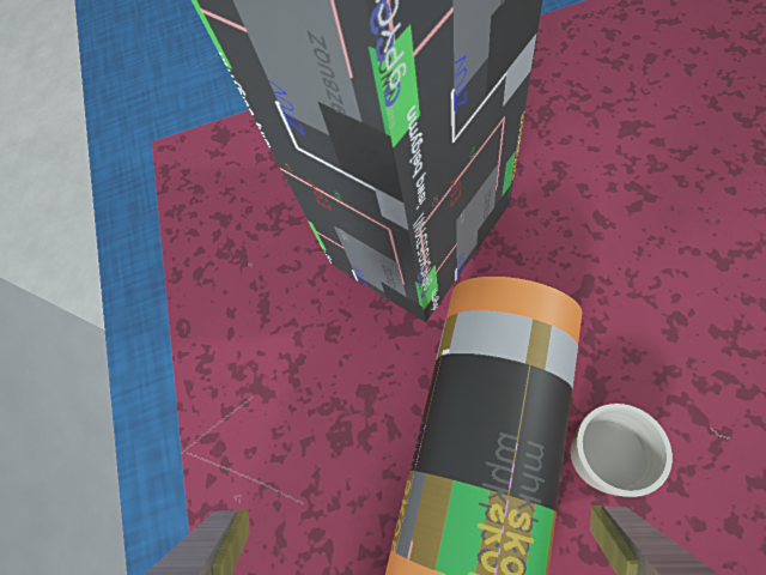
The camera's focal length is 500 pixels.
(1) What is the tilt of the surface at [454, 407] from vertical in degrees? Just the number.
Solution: 57
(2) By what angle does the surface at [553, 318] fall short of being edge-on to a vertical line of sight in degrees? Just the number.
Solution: 59
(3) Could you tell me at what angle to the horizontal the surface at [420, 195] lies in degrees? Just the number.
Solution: 90
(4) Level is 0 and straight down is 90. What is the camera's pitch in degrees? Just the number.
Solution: 65
